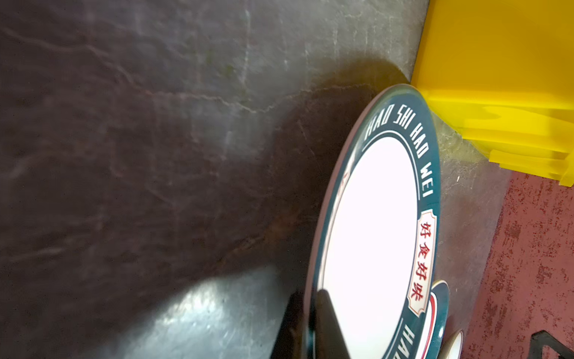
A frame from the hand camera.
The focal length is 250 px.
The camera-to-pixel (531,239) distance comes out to 23.4 inches.
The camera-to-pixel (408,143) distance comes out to 6.1 inches.
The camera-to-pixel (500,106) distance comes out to 4.8 inches.
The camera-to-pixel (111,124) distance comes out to 2.7 inches.
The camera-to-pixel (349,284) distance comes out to 5.7 inches.
